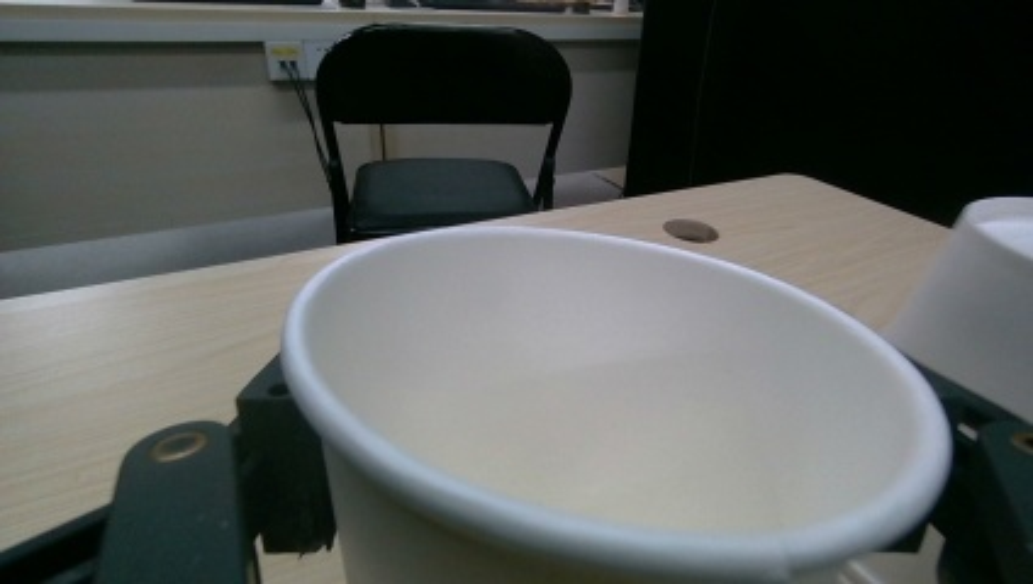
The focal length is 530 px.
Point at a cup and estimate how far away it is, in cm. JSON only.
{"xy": [605, 412], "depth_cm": 10.5}
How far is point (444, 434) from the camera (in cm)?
9.6
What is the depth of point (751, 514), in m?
0.082
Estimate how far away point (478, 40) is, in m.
0.834
